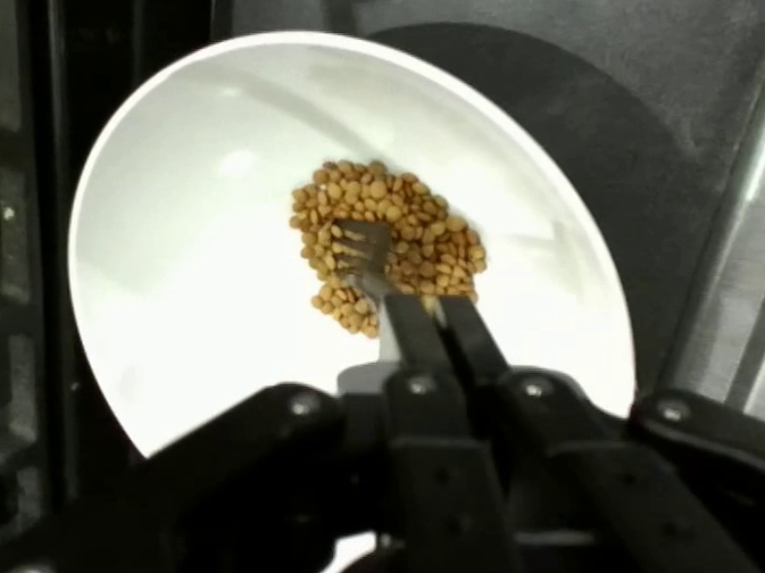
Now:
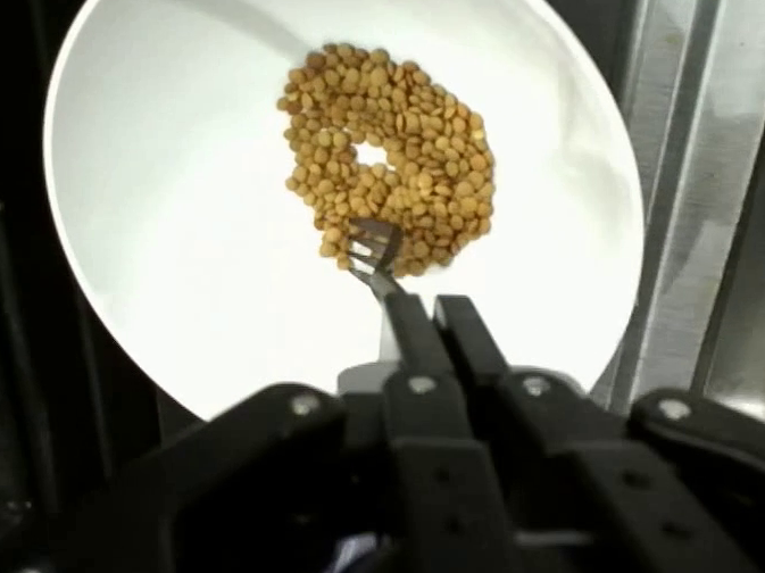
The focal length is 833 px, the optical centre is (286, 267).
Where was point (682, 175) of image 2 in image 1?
hidden
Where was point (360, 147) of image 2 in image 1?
hidden
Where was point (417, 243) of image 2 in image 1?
hidden
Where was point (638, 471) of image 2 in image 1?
on the gripper
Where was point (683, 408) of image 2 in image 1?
on the gripper
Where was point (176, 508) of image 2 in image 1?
on the gripper
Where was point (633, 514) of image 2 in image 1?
on the gripper
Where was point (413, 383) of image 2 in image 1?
on the gripper
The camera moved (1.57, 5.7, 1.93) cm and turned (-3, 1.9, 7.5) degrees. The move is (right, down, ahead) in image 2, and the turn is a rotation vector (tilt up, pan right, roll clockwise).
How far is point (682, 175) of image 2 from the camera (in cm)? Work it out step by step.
In image 1: hidden, so can't triangulate
Estimated depth ≈ 26.1 cm
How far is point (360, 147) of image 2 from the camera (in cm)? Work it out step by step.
In image 1: hidden, so can't triangulate
Estimated depth ≈ 27.4 cm
